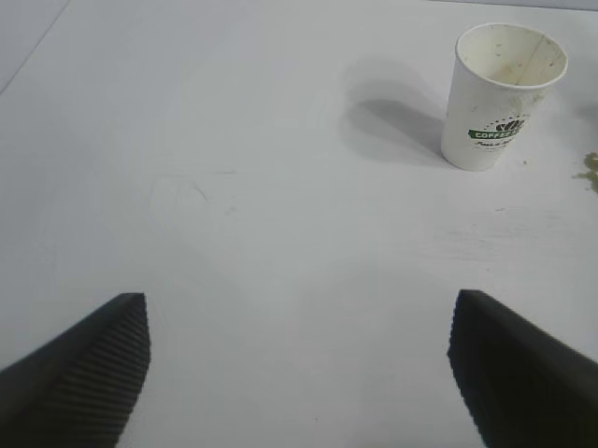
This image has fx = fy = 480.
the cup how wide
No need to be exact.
about 8 centimetres
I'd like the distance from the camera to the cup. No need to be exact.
about 45 centimetres
